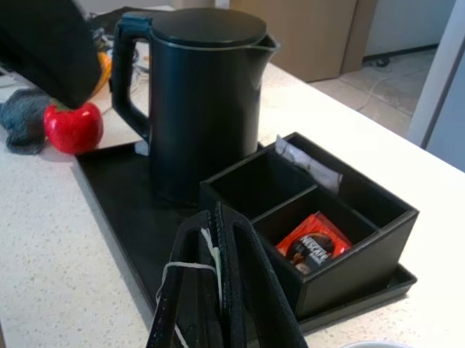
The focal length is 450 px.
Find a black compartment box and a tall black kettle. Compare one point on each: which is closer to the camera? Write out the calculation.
Black compartment box: at (264, 186), depth ≈ 49.6 cm
Tall black kettle: at (211, 45), depth ≈ 42.8 cm
Compare the depths: 42.8 < 49.6
Answer: tall black kettle
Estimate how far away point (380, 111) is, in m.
2.606
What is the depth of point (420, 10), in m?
3.131
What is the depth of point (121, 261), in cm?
46.3
